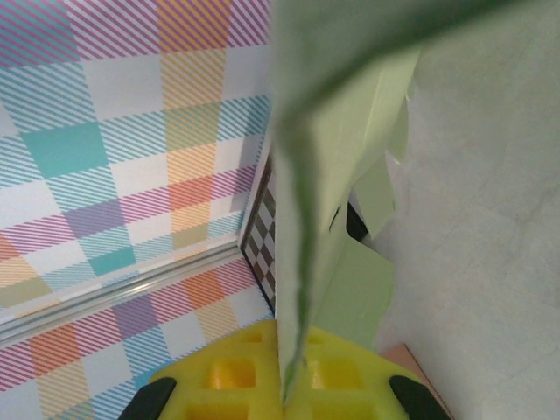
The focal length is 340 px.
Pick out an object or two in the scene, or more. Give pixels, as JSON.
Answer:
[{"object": "pale green paper box", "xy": [324, 175]}]

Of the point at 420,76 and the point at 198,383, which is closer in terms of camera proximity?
the point at 198,383

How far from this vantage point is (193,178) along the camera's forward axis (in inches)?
25.27

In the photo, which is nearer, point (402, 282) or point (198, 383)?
point (198, 383)

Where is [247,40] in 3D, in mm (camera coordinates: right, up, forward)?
(-38, 226, 454)

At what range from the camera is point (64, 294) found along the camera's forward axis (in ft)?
2.50

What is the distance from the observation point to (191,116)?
51.7 centimetres

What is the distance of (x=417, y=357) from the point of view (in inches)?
16.45

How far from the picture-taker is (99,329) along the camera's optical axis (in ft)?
2.60

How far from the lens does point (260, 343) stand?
0.08 m

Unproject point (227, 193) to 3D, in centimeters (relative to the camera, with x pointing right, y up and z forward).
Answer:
(-10.4, 3.8, 74.4)

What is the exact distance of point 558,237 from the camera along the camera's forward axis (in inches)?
9.64

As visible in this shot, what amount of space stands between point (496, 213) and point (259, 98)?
1.271 feet

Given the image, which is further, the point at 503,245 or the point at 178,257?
the point at 178,257

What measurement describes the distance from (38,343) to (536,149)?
3.069 feet

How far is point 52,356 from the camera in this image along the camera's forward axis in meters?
0.74

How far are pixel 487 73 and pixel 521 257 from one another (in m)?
0.15

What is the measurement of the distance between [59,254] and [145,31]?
1.507ft
